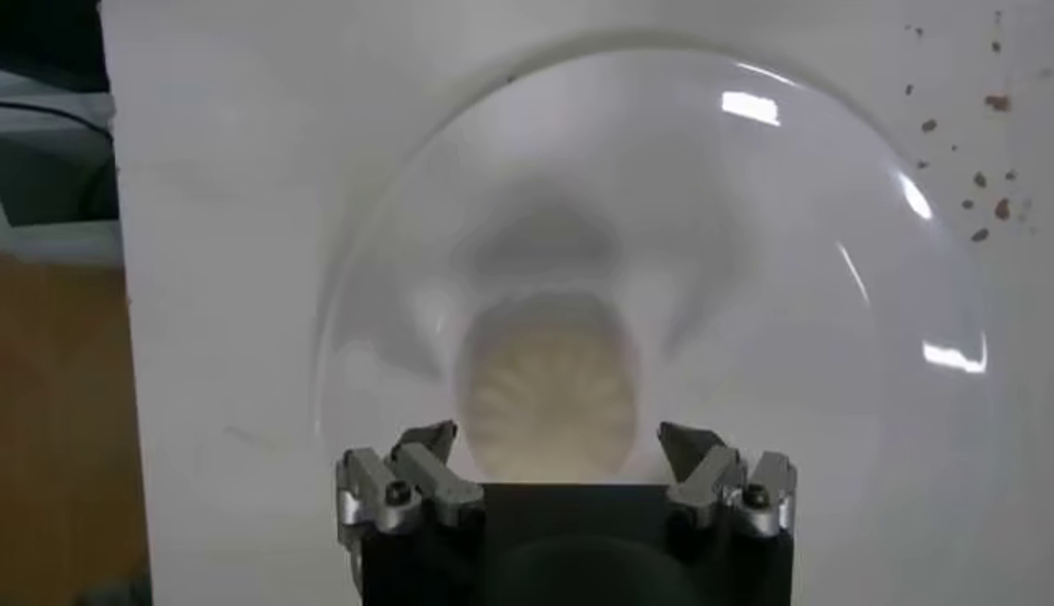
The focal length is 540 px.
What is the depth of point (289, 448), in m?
0.257
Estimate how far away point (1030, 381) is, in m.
0.284
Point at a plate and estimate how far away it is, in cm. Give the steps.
Position in the image: (661, 186)
Endpoints: (375, 211), (991, 399)
Size in pixels = √((991 - 375)² + (399 - 211)²) = 644 px
Physical size ≈ 32.8 cm
Distance = focal length × physical size / size in pixels = 540 × 32.8 / 644 = 27.5 cm
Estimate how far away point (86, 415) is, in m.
0.922
